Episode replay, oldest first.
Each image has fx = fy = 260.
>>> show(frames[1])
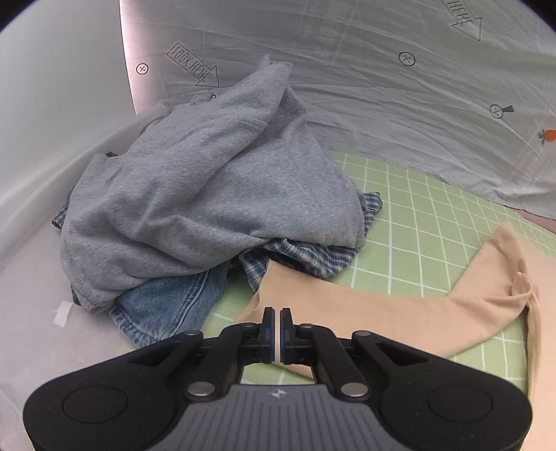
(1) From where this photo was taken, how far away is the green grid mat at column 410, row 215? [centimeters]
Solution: 31.8 centimetres
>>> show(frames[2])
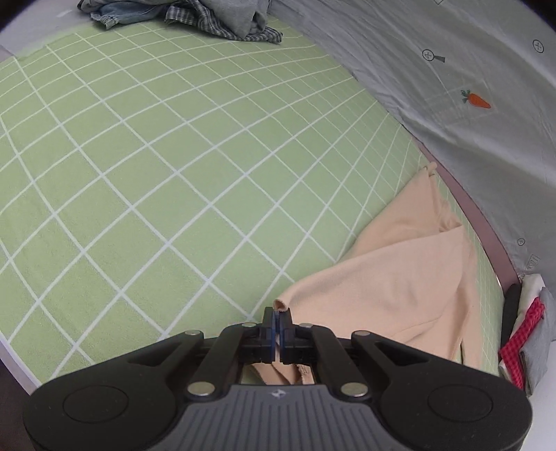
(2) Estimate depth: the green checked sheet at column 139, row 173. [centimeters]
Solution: 16.7 centimetres
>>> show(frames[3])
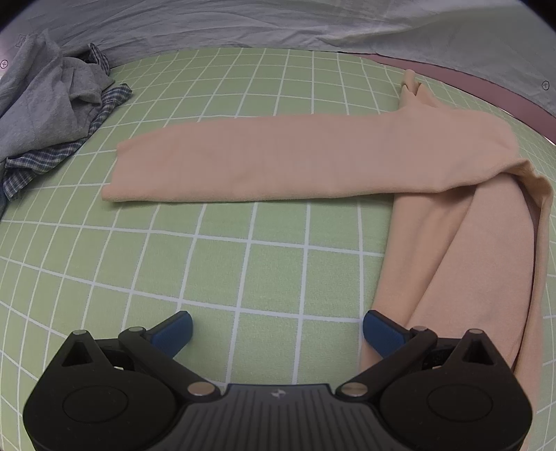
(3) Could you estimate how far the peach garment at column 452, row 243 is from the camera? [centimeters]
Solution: 14.4 centimetres
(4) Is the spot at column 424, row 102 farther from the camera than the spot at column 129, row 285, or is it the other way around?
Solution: the spot at column 424, row 102
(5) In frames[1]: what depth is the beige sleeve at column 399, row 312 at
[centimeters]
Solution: 21.7 centimetres
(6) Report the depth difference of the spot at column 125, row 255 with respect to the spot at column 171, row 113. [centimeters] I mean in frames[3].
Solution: -7.3 centimetres
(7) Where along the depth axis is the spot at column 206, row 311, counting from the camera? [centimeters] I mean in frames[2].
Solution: 16.3 centimetres
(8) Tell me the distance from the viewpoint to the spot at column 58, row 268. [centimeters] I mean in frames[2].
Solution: 12.0 centimetres
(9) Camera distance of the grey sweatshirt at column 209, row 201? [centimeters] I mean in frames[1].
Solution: 20.0 centimetres
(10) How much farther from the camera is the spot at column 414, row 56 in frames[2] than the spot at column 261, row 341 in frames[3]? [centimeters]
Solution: 22.8 centimetres
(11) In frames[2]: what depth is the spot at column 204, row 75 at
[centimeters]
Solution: 23.5 centimetres
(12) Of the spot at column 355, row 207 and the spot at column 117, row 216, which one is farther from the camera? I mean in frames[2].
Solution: the spot at column 355, row 207
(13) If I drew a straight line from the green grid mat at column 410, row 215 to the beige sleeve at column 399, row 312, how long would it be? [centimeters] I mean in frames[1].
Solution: 16.1 centimetres
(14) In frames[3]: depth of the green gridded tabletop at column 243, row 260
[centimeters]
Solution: 16.5 centimetres
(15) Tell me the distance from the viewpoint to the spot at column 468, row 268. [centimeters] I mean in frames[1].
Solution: 25.4 centimetres
